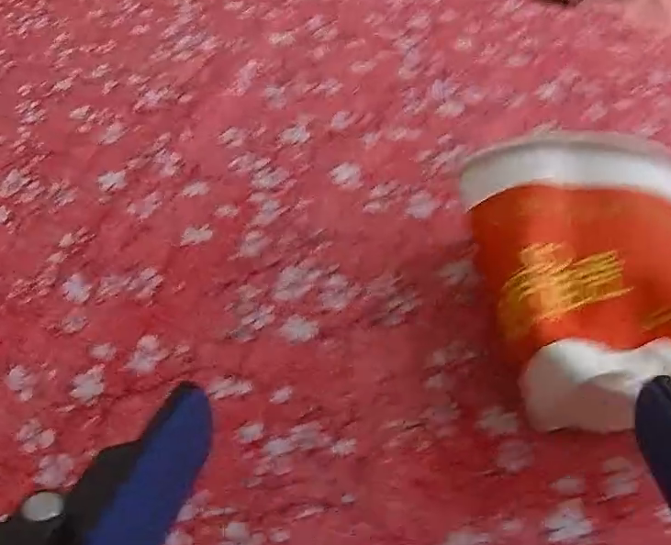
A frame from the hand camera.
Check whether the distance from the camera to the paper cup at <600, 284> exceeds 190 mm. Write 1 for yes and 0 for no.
0
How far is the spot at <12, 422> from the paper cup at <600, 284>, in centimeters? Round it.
Somewhere around 17 cm.
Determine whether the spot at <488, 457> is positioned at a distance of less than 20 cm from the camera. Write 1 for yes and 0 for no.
1
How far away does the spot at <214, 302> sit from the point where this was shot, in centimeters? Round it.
The camera is 18 cm from the spot at <214, 302>.
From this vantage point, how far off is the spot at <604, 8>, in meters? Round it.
It's about 0.95 m away.
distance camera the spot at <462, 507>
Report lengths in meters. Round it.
It's about 0.14 m away.
